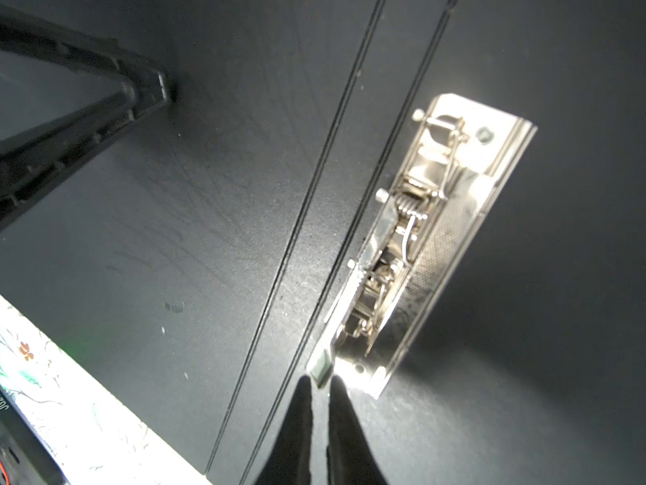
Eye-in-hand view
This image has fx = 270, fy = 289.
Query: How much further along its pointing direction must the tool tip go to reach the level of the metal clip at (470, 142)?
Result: Approx. 2.1 cm
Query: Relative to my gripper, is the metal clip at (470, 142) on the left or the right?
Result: Right
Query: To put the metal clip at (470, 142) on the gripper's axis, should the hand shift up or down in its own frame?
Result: Up
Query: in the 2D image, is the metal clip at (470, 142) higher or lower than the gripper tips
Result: Higher
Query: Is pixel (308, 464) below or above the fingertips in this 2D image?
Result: Below
